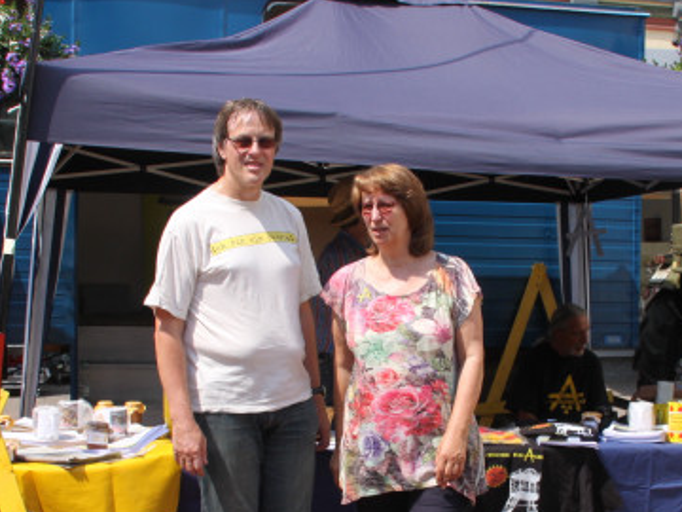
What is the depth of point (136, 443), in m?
4.848
